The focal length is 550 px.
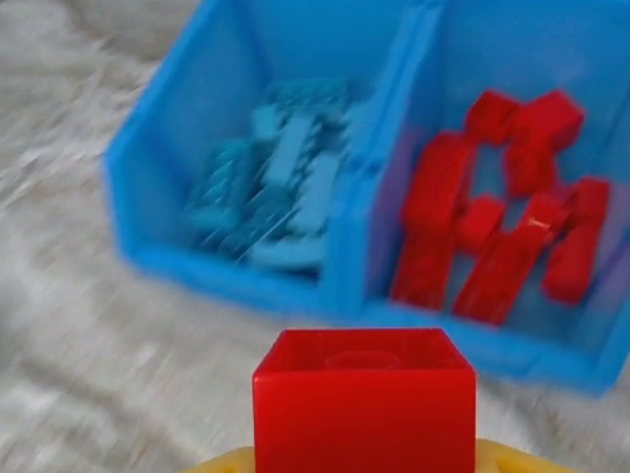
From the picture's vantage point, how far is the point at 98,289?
41.8 centimetres

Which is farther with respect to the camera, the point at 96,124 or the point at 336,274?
the point at 96,124

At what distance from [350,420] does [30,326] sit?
407 millimetres

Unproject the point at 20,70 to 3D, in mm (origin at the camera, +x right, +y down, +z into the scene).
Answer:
(-287, -161, 564)

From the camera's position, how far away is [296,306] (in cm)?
33.0

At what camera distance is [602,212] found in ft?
1.12

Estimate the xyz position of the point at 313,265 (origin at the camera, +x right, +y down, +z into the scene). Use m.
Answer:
(0.000, 0.020, 0.361)

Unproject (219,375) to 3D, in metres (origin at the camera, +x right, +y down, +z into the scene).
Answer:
(-0.063, 0.093, 0.367)

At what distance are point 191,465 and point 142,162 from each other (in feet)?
0.62

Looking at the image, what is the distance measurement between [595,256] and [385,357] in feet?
1.00

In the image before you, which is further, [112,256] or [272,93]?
[272,93]

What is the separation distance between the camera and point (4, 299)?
428 millimetres

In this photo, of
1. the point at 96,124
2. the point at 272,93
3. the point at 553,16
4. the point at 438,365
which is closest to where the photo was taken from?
the point at 438,365

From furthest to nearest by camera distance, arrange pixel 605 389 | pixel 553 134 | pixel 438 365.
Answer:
1. pixel 553 134
2. pixel 605 389
3. pixel 438 365

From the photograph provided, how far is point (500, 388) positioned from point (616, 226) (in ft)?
0.39

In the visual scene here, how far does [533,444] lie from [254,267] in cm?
20.7

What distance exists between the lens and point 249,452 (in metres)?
0.09

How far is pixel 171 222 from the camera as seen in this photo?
1.268ft

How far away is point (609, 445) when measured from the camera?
303 mm

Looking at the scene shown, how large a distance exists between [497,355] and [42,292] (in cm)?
33.3

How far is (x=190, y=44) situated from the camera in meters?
0.37

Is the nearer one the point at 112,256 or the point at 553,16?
the point at 553,16

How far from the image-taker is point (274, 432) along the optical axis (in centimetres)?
6.8
